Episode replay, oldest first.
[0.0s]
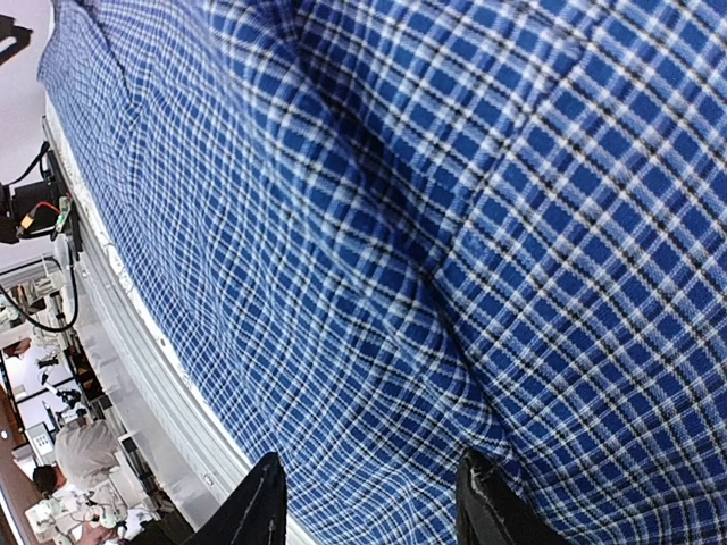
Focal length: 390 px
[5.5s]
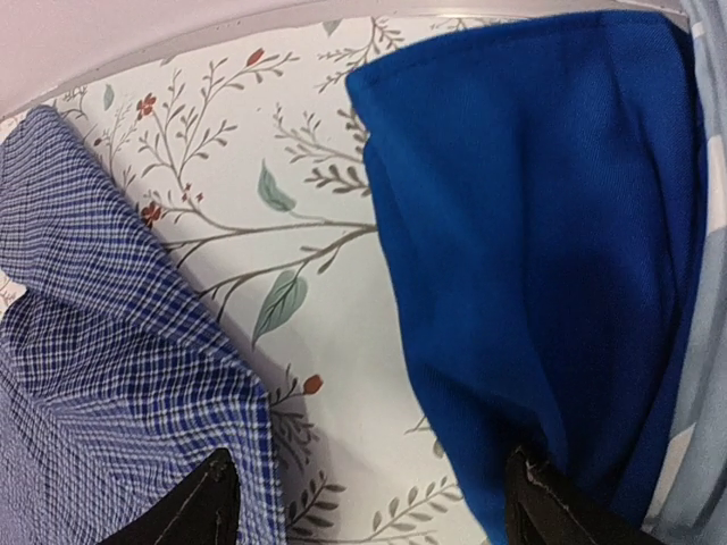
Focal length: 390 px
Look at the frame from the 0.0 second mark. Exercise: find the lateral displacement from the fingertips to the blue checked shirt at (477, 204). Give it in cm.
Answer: 2.0 centimetres right
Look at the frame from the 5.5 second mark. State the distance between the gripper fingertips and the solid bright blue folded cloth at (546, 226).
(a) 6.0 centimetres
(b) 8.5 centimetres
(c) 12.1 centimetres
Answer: b
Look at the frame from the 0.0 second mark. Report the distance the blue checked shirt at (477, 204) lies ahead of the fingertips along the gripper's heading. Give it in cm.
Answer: 0.7 centimetres
